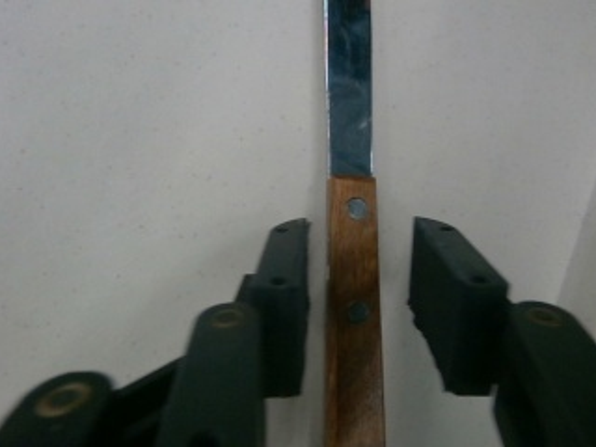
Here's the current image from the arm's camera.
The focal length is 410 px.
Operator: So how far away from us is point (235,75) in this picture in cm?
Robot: 12 cm
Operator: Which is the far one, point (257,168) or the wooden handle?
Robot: Point (257,168)
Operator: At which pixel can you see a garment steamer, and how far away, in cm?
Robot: Garment steamer not found
